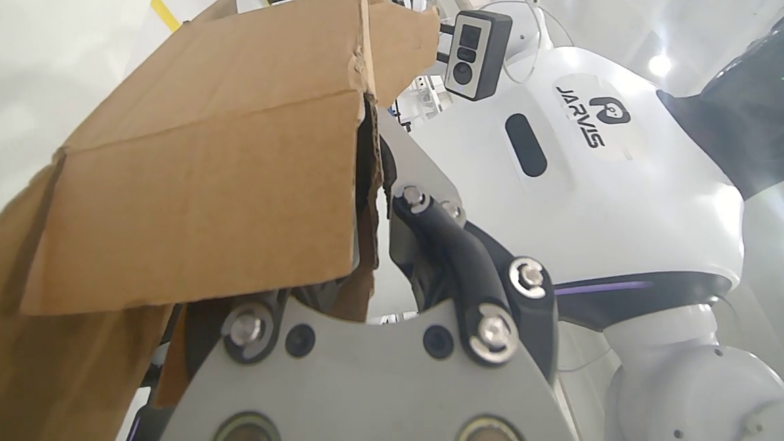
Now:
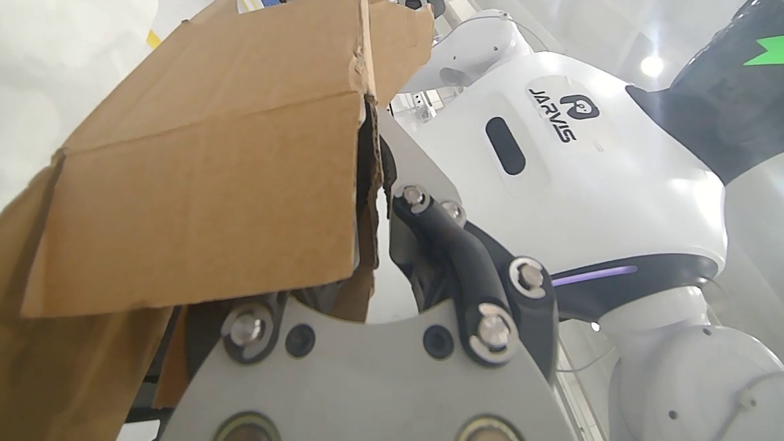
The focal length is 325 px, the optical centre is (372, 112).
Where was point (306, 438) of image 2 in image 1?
on the gripper
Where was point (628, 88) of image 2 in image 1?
[658, 92]
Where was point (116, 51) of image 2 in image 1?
[117, 15]
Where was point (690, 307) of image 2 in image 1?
[700, 325]
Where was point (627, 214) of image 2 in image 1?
[650, 227]
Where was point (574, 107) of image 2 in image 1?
[604, 110]
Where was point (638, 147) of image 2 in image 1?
[667, 158]
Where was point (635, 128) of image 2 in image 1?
[665, 138]
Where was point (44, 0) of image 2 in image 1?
out of view
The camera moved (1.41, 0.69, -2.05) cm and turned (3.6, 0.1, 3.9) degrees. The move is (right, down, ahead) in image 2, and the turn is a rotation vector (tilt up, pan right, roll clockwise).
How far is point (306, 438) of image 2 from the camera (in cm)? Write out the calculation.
In image 1: it moves with the camera, so can't triangulate
Depth ≈ 4.5 cm
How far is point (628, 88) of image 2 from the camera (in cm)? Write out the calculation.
In image 1: (658, 92)
Lens distortion: too large to triangulate
Depth ≈ 34.5 cm
